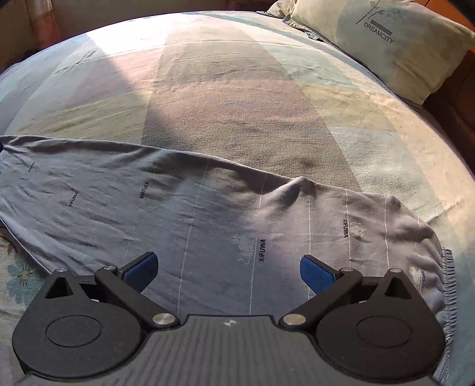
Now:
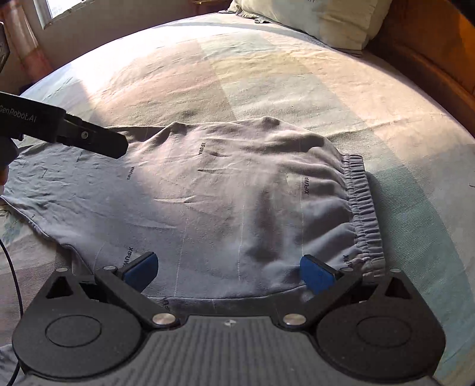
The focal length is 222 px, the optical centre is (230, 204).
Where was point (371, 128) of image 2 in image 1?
[446, 211]
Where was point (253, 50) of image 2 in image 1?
[333, 80]
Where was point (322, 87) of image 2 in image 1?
[408, 153]
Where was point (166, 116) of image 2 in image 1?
[281, 159]
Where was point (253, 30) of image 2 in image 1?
[314, 49]
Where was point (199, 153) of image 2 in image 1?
[343, 235]
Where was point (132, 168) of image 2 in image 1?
[261, 240]
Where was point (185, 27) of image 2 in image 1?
[232, 22]
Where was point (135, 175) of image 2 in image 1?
[271, 256]
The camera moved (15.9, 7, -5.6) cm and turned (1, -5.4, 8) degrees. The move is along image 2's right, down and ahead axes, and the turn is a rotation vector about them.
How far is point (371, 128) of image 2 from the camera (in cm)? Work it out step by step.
In image 1: (446, 211)
Lens distortion: too large to triangulate
Depth ~ 24.2 cm
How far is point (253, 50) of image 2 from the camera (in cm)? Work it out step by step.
In image 1: (333, 80)
Lens distortion: too large to triangulate
Depth ~ 41.0 cm
